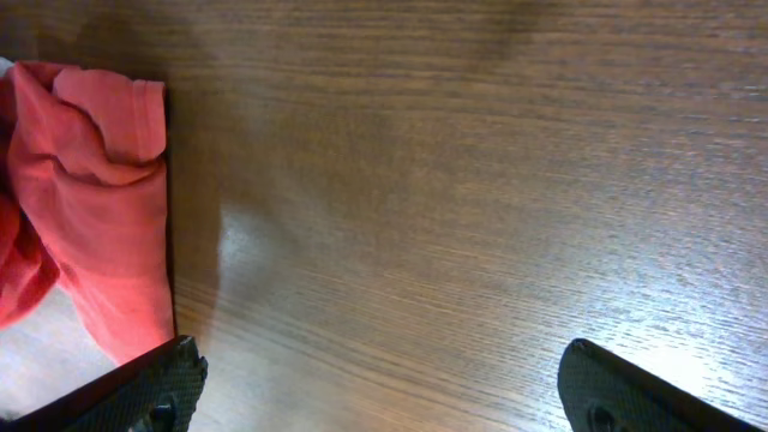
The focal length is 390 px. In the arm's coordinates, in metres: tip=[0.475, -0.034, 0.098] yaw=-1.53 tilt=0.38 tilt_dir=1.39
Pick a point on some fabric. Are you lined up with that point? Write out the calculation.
Fabric: at (84, 210)
Where the gripper would land: (460, 218)
Offset right in the image ≈ -0.224 m
Offset up in the image ≈ -0.014 m (measured parallel to the ground, though from here the point appears above the landing spot)
Image right, in the arm's axes = (cos(yaw), sin(yaw)) = (cos(-1.53), sin(-1.53)) = (0.041, -0.999)
Image up, in the arm's axes = (-sin(yaw), cos(yaw)) = (0.999, 0.041)
Move = offset right * image right + offset up * image up = -0.224 * (0.041, -0.999) + (-0.014) * (0.999, 0.041) = (-0.023, 0.223) m
Goal = tip + move = (0.475, -0.034) + (-0.023, 0.223) = (0.452, 0.189) m
Length of the move = sqrt((-0.023)^2 + 0.223^2) = 0.224 m
Lined up (within 0.02 m)? 0.224 >= 0.02, so no
